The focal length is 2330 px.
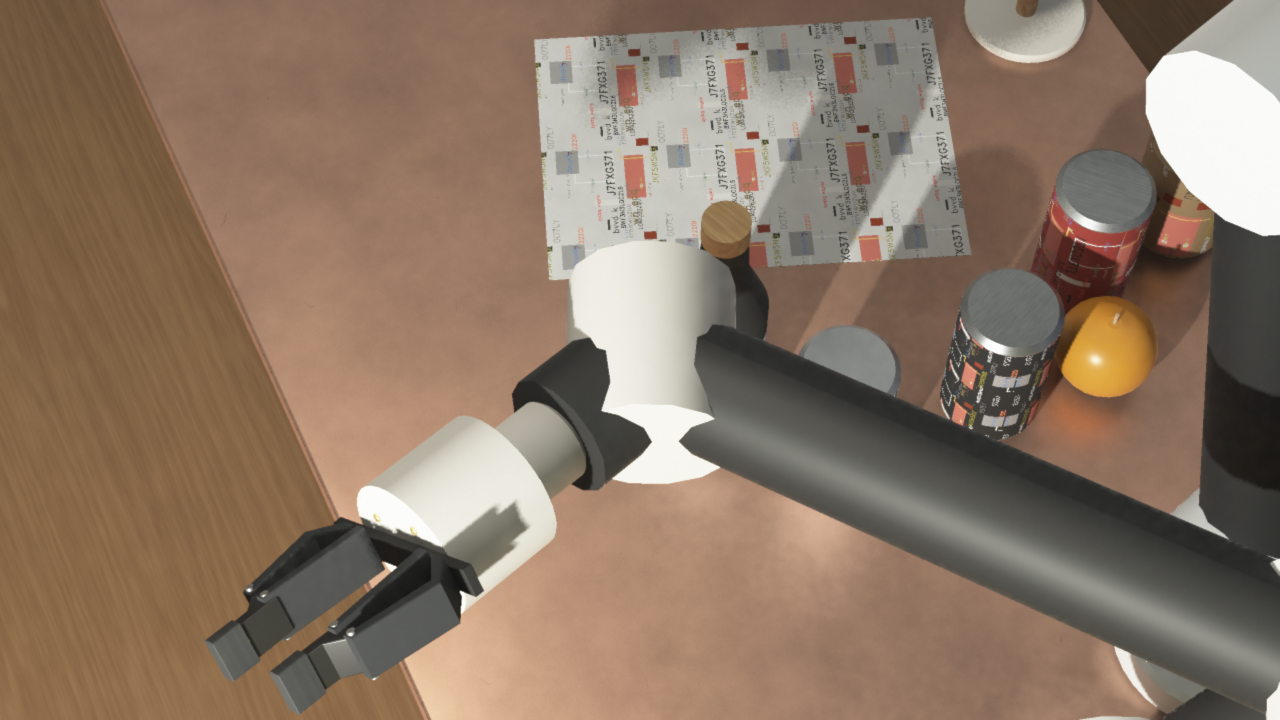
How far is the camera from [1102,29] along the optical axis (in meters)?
1.74

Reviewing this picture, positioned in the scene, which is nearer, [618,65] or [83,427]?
[618,65]

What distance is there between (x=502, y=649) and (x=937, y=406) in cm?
33.9

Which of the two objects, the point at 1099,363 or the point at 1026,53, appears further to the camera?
the point at 1026,53

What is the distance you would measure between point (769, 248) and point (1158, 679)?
409 mm

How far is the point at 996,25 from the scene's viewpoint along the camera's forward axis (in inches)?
68.01

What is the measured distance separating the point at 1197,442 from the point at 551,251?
0.46 meters

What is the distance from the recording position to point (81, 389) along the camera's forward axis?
7.893 feet

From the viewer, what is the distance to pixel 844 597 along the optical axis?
1.51 meters

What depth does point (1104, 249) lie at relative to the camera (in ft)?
5.00

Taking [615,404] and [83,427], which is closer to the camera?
[615,404]

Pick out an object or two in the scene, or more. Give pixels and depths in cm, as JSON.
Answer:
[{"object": "can", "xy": [1095, 225], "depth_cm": 150.7}]

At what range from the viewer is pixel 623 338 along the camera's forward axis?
1214 mm

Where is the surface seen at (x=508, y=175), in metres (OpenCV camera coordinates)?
(-0.094, -0.132, 1.669)

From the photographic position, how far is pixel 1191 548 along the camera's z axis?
1.12m

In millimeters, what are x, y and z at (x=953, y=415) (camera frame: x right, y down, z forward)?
(210, 37, 1557)

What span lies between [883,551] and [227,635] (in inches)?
20.60

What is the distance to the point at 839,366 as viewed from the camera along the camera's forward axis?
4.765ft
